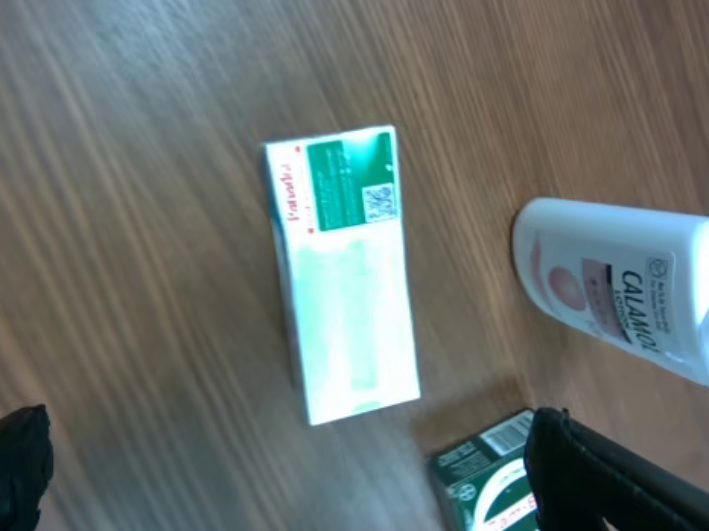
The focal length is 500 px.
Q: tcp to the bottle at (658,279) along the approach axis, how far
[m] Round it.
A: 0.07
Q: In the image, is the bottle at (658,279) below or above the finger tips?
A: Above.
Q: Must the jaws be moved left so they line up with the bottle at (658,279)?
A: No.
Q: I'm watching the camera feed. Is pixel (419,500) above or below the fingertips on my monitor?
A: Below.
